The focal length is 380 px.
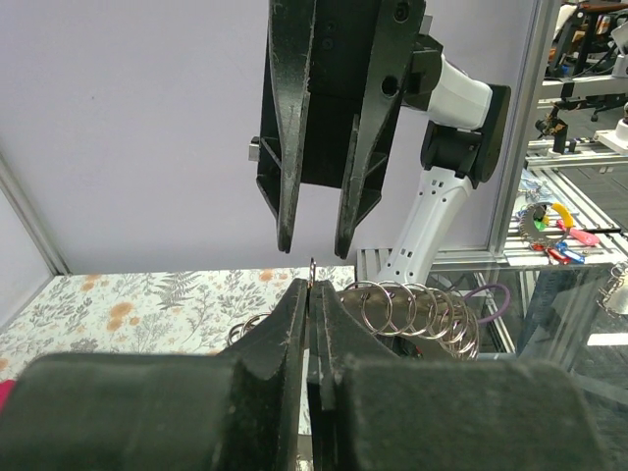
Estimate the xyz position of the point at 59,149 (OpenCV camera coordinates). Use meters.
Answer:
(-0.521, -0.185, 0.764)

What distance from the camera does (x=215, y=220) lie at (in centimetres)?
83.7

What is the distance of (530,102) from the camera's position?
0.643 metres

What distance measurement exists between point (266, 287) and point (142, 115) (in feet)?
1.347

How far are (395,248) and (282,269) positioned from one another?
1.192 feet

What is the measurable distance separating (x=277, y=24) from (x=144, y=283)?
79.1 centimetres

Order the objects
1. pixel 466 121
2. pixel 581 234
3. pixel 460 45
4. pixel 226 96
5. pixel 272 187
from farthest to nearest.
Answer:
pixel 581 234 > pixel 226 96 > pixel 460 45 > pixel 466 121 > pixel 272 187

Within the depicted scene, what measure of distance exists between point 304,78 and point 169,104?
62.5 cm

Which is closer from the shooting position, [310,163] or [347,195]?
[347,195]

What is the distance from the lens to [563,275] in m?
0.768

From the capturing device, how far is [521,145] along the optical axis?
0.685m

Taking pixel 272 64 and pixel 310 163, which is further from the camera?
pixel 310 163

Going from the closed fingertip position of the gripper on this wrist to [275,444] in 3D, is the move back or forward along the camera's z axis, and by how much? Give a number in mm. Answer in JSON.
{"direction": "back", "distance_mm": 93}

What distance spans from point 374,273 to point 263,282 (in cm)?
23.3

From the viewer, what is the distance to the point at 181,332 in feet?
2.325

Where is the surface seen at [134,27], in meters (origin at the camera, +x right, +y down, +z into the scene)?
(-0.304, -0.358, 0.633)

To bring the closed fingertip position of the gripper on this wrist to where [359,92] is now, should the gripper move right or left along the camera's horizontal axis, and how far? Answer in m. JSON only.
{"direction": "right", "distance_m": 0.026}

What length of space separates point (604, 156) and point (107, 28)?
130.5 centimetres

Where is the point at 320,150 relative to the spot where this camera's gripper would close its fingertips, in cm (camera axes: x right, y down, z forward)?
(0.6, -6.9, 6.2)

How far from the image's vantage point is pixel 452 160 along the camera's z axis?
50.7 cm

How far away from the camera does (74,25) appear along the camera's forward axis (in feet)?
2.084

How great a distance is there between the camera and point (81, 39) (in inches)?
25.49

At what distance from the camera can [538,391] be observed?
0.104 feet

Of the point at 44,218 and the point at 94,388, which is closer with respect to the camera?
the point at 94,388

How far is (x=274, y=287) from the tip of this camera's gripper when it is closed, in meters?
0.653

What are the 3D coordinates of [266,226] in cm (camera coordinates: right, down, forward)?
(-10.9, -3.3, 84.0)

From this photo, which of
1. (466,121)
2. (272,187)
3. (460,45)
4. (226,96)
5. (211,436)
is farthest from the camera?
(226,96)
